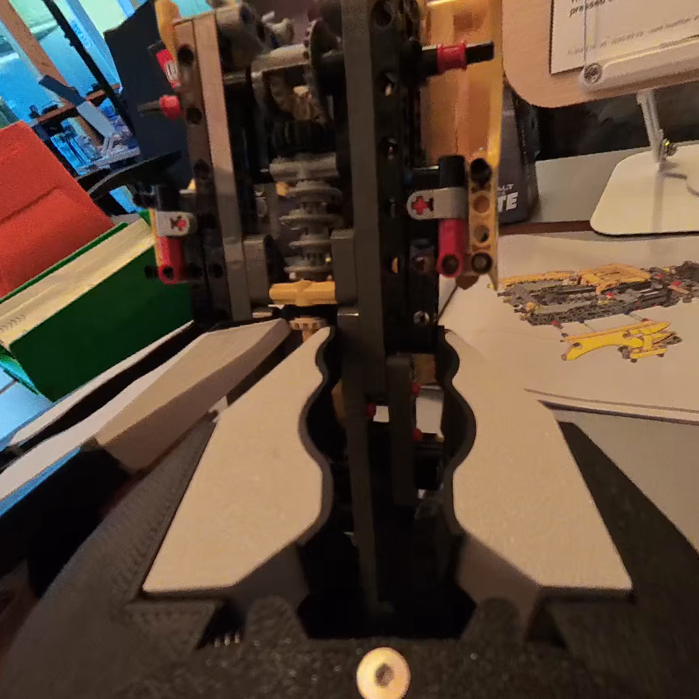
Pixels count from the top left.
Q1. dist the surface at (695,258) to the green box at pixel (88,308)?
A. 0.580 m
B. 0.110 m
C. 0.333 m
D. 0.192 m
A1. A. 0.580 m

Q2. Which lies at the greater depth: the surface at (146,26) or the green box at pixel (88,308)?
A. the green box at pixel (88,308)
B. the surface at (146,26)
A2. B. the surface at (146,26)

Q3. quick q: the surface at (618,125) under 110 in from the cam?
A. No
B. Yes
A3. B. Yes

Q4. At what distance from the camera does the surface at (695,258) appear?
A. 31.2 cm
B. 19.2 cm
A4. A. 31.2 cm

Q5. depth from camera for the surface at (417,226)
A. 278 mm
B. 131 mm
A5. B. 131 mm

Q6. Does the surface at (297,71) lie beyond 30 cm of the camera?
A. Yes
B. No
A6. B. No

